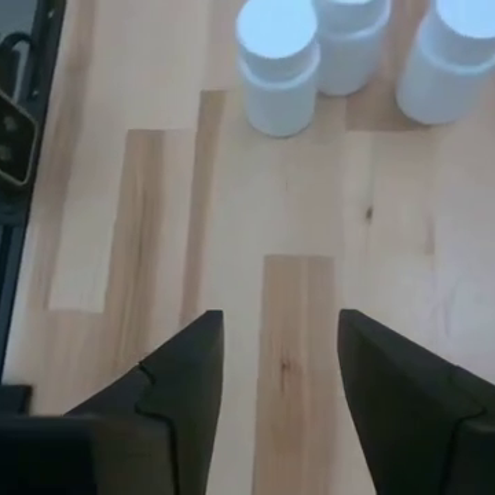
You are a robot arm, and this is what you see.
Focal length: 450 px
Input: If the arms must not cross, with one working from the image's left and the other from its right, which object goes to the left arm, the bottle @ (x=459, y=48) or the round cap @ (x=275, y=25)?
Output: the round cap
Input: True or false: from the camera, it is false that the bottle @ (x=459, y=48) is left of the round cap @ (x=275, y=25)?
Output: true
